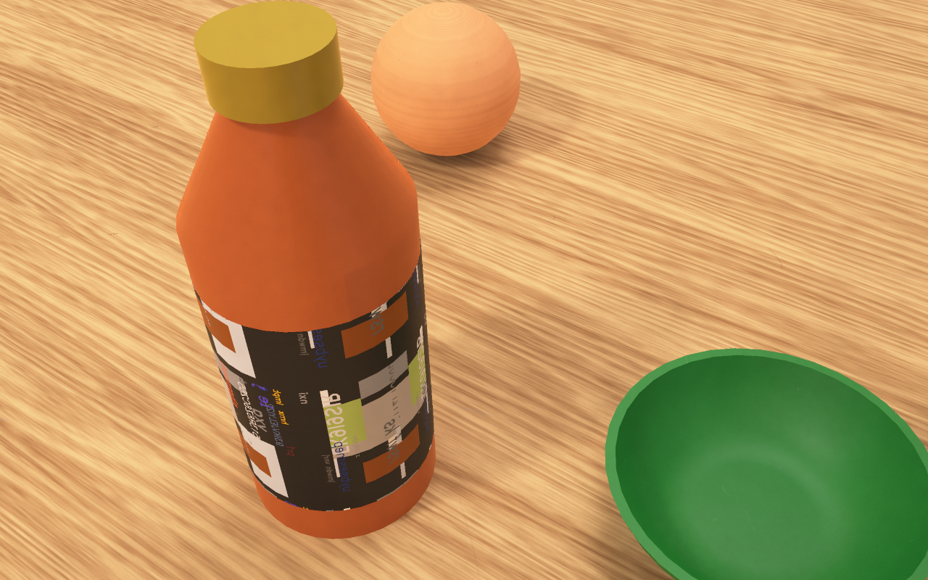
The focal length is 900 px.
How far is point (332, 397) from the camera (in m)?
0.23
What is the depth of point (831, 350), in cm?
32.3
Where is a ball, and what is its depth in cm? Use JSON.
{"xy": [445, 79], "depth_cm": 36.9}
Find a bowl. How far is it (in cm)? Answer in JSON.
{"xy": [768, 472], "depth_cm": 28.0}
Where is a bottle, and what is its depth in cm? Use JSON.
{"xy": [309, 276], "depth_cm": 20.0}
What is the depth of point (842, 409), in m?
0.28
